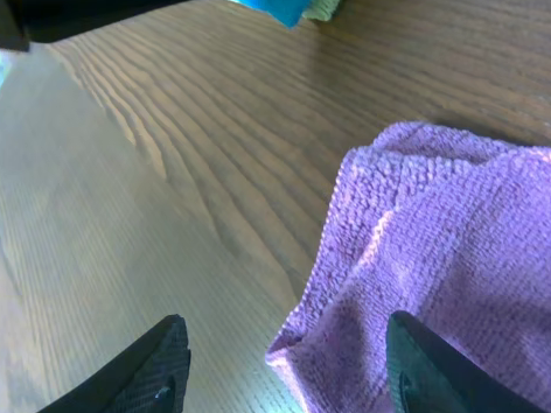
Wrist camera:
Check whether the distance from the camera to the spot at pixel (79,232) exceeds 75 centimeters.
no
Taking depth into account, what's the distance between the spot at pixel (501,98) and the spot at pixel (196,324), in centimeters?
18.7 centimeters
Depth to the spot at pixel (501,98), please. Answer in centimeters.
15.3 centimeters
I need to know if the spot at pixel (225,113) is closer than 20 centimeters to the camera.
no
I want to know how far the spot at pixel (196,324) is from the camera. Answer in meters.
0.214 meters
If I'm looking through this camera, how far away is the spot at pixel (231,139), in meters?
0.242 meters
